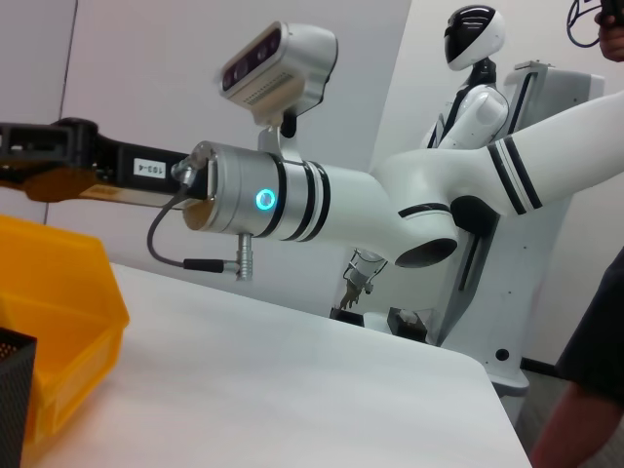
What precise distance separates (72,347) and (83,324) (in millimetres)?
23

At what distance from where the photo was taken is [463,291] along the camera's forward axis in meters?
2.07

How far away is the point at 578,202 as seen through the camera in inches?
110.71

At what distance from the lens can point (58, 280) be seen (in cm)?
47.2

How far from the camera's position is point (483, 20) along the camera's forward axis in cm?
192.7

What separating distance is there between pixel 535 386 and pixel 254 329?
8.421 ft

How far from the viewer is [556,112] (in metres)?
1.91

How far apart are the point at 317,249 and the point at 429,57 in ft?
6.30

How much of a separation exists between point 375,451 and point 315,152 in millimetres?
399

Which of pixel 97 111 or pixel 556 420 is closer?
pixel 97 111

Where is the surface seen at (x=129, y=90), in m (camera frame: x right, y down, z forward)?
(-0.226, -0.189, 0.769)

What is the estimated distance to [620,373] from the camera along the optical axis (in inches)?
53.28

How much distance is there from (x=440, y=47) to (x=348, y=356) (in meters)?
2.09

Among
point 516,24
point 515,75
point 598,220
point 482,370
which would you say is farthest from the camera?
point 598,220

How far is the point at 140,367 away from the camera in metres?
0.54

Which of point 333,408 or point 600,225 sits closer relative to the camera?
point 333,408

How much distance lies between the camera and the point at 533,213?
195.3 cm

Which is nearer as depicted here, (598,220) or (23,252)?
(23,252)

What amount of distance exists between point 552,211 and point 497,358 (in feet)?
1.77

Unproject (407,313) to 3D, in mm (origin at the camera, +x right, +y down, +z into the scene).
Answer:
(387, 294, 2269)

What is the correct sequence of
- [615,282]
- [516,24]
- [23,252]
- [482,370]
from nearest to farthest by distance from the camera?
[23,252] → [482,370] → [615,282] → [516,24]

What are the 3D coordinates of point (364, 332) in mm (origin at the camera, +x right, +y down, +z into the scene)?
(74, 122, 752)

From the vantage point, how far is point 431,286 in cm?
277.5
